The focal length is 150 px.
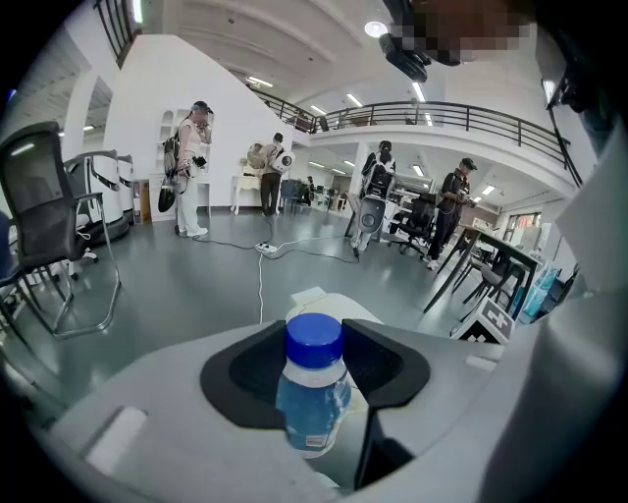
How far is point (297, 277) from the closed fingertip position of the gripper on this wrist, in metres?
1.09

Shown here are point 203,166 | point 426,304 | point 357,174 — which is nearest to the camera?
point 426,304

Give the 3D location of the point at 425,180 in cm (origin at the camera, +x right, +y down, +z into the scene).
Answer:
(272.4, -167.6, 289.1)

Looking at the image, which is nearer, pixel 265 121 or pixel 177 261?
pixel 177 261

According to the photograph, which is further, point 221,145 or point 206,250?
point 221,145

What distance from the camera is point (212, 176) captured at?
2373 mm

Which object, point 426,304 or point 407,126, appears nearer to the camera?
point 426,304

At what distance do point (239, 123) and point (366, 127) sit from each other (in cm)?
327.1

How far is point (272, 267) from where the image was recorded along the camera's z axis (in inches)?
48.64

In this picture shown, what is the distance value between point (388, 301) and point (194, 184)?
2.23 meters

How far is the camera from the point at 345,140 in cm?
399.3

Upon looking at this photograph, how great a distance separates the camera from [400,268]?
1.70m

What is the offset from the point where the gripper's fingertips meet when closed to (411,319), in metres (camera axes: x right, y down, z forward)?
(0.705, 0.453, 0.786)

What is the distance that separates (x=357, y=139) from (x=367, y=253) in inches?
149.80

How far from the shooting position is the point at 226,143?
2.27 m

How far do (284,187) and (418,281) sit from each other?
3.27 meters

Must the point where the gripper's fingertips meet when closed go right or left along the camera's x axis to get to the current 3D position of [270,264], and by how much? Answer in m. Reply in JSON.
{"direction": "left", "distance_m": 0.379}

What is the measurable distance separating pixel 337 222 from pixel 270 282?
116.74 inches

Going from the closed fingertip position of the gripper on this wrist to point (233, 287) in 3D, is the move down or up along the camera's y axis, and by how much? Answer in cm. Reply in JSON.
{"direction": "down", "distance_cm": 20.1}

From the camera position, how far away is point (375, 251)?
6.865ft

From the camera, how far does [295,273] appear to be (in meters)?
1.23

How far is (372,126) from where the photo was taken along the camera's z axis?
3.20m

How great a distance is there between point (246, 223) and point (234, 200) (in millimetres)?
1168

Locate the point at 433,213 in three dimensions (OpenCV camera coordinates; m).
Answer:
(2.139, -0.637, 2.175)

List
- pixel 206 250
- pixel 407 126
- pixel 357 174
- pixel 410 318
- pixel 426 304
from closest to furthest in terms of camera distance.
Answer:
pixel 410 318 < pixel 426 304 < pixel 206 250 < pixel 407 126 < pixel 357 174

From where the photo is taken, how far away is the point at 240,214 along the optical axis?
2.75m

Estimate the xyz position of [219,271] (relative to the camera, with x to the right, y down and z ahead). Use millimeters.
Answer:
(-719, 171, 1032)
